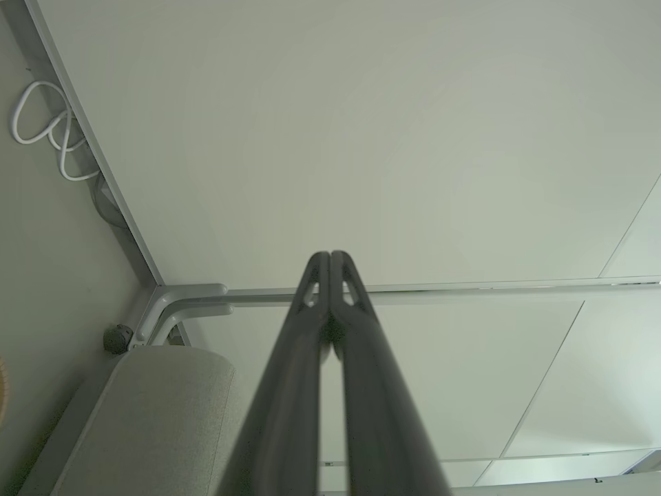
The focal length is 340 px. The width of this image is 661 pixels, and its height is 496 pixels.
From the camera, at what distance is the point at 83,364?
717 millimetres

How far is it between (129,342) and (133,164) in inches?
16.32

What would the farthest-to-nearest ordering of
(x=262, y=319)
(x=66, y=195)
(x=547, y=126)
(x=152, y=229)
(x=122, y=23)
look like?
(x=262, y=319) > (x=152, y=229) > (x=66, y=195) > (x=547, y=126) > (x=122, y=23)

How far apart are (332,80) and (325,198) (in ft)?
0.79

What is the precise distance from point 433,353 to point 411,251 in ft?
1.46

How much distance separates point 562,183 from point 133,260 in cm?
106.3

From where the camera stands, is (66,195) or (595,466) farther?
(595,466)

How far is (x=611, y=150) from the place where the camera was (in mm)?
650

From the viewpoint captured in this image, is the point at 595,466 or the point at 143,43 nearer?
the point at 143,43

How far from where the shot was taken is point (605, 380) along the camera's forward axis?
3.823ft

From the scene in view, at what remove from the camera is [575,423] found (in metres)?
1.38

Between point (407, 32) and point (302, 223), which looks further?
point (302, 223)

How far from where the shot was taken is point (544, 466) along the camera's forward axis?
1626 mm

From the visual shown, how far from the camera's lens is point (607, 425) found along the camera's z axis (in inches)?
54.72

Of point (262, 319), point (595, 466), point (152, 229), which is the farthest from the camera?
point (595, 466)

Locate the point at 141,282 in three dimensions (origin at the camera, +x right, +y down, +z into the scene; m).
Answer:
(-0.524, 0.095, 0.948)

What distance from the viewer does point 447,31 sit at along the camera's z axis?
0.53 metres

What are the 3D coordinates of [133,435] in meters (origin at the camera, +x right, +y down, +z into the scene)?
(-0.313, 0.299, 0.541)

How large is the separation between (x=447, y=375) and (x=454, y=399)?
17.3 cm

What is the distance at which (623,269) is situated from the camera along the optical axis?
86.1cm

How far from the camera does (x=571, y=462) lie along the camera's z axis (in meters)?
1.60

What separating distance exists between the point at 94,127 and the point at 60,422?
0.54 m

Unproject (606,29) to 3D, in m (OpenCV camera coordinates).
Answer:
(0.463, -0.368, 0.518)
